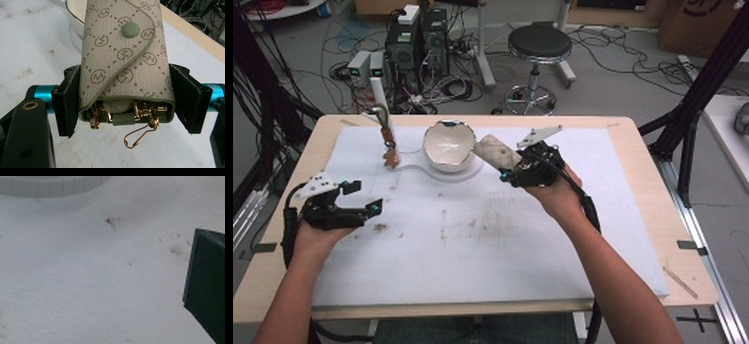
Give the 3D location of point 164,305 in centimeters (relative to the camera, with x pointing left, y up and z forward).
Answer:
(-2.9, -2.7, 21.9)

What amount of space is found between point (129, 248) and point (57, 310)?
0.253 ft

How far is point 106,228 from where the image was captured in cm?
25.8

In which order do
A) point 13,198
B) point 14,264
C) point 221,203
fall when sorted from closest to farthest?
point 14,264 → point 13,198 → point 221,203

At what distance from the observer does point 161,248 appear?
0.840 feet

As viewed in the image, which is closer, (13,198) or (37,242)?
(37,242)

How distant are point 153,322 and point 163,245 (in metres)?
0.07

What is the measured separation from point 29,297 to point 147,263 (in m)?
0.09

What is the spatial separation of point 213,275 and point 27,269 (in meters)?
0.13

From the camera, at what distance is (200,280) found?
10.8cm

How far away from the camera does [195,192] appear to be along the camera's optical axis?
0.32 m

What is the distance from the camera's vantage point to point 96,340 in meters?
0.19

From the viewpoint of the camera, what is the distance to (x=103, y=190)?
0.961 feet

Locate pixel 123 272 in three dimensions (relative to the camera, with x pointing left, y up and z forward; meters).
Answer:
(-0.006, -0.008, 0.230)

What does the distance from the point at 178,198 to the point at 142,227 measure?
0.194ft

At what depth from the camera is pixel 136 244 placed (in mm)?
253

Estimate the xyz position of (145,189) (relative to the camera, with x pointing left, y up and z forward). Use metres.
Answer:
(-0.027, 0.062, 0.309)

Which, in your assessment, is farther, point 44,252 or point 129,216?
point 129,216

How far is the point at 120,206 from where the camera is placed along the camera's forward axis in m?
0.28

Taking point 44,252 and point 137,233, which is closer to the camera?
point 44,252

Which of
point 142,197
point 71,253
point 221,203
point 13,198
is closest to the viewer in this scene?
point 71,253

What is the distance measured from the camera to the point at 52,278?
0.21 metres

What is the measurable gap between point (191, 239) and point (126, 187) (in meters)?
0.07
